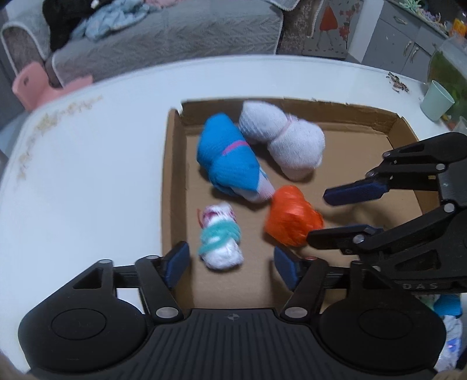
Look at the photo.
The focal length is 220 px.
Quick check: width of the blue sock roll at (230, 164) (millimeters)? 43 millimeters
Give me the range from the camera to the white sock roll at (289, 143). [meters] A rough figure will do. 0.18 meters
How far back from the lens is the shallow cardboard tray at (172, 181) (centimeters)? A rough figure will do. 17 centimeters
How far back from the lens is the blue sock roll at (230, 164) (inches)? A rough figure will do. 7 inches
